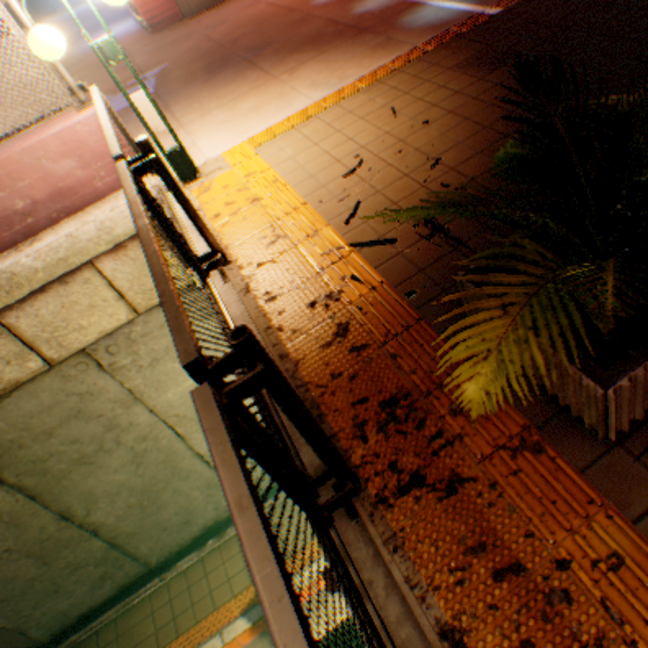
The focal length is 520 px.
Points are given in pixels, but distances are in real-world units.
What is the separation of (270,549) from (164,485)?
8303mm

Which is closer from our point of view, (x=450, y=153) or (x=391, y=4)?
(x=450, y=153)

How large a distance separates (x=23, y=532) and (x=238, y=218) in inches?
250

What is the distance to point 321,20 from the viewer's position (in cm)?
873

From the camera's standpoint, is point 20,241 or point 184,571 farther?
point 184,571

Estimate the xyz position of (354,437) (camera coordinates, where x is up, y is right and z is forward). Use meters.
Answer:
(-0.61, 0.18, 2.88)

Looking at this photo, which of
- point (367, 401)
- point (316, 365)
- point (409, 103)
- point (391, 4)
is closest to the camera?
point (367, 401)

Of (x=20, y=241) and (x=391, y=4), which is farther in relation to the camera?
(x=391, y=4)

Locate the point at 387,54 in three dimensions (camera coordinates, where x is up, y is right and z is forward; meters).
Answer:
(3.51, 0.85, 6.59)

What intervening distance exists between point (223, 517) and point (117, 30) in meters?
13.2

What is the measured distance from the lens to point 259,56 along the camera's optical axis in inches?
335

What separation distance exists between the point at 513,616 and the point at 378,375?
1418mm

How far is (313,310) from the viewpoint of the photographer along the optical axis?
12.2ft

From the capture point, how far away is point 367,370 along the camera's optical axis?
3.15 meters

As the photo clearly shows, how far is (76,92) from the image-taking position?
19.4 ft

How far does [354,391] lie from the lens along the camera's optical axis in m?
3.09

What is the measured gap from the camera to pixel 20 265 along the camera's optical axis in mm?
6125

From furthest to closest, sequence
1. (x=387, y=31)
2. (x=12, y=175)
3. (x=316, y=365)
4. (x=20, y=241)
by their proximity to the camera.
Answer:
(x=387, y=31) > (x=20, y=241) > (x=12, y=175) > (x=316, y=365)

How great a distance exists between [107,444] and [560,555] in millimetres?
7353

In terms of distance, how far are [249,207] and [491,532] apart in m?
3.78

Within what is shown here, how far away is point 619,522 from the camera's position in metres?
2.06

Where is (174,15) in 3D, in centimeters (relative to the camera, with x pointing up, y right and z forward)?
(734, -345, 1259)

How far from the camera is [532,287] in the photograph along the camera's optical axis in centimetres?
190
